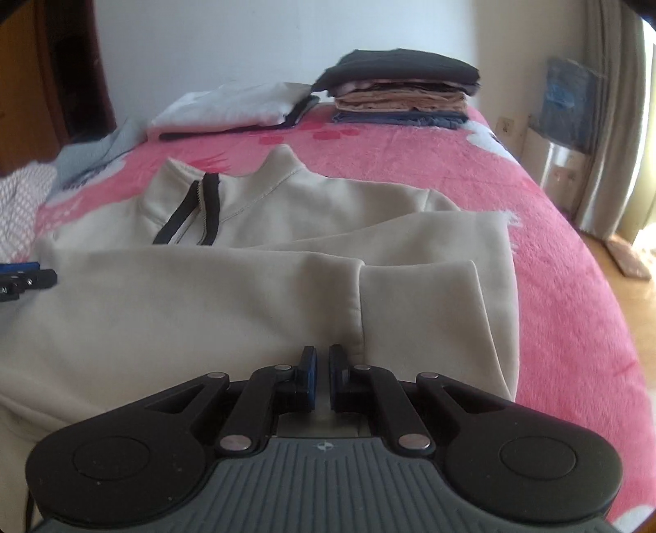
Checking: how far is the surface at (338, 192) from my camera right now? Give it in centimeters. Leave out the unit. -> 24.8
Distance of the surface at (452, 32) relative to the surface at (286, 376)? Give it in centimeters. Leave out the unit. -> 147.6
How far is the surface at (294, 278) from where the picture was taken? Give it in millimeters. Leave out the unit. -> 165
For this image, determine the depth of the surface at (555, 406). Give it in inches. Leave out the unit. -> 4.6
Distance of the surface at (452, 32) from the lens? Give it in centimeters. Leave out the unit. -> 90.4
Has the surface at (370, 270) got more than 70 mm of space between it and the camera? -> Yes
